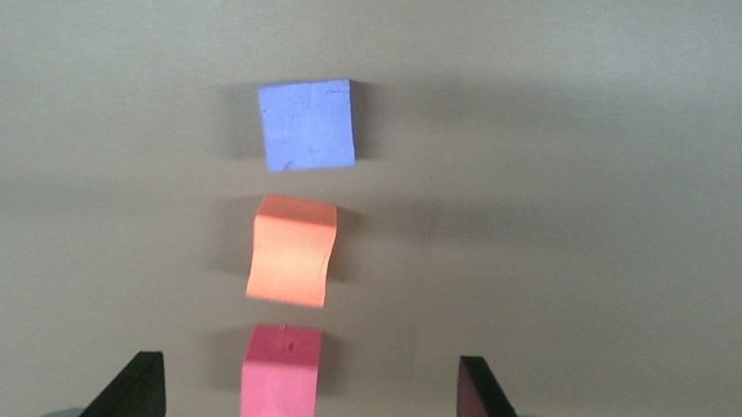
What's the approach-axis offset to the pinkish-red block at 280,364 from the fingertips (inches)? Round it.
About 9 inches.
How far vertically does the purple-blue block at 306,116 sit from the gripper's forward line, in the gripper's own frame (inches)? Round it.
Nudge it 4 inches up.
where's the orange block at 295,229 from the tool tip, lateral vertical and depth
Use inches. Round it.
I'd say 1 inch to the left, 1 inch up and 8 inches forward.
In this wrist-cam shot, is the purple-blue block at 306,116 on the left or the right side of the fingers?
Left.
